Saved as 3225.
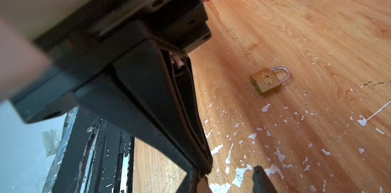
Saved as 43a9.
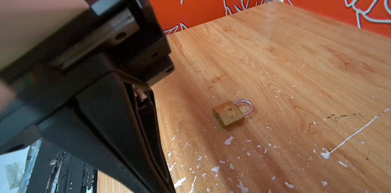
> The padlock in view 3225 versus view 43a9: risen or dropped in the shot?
risen
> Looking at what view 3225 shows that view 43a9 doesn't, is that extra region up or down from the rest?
down
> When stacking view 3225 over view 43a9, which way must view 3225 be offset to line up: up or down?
down
